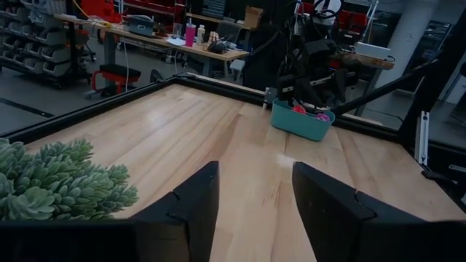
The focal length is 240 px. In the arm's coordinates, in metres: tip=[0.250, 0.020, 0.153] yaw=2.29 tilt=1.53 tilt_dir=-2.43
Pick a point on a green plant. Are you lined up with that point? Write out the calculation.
Green plant: at (57, 188)
Spot straight below the gripper: below the picture
Offset right in the picture ~ -0.105 m
Offset up in the picture ~ 0.017 m
Picture right, in the arm's axes = (cos(yaw), sin(yaw)) = (cos(2.29), sin(2.29)) = (-0.659, 0.752)
Picture up, in the arm's axes = (-sin(yaw), cos(yaw)) = (-0.752, -0.659)
Move = offset right * picture right + offset up * picture up = -0.105 * (-0.659, 0.752) + 0.017 * (-0.752, -0.659) = (0.056, -0.090) m
Goal = tip + move = (0.250, 0.020) + (0.056, -0.090) = (0.306, -0.070) m
Length of the move = sqrt(0.056**2 + (-0.090)**2) = 0.106 m
Lined up (within 0.02 m)? 0.106 >= 0.02, so no
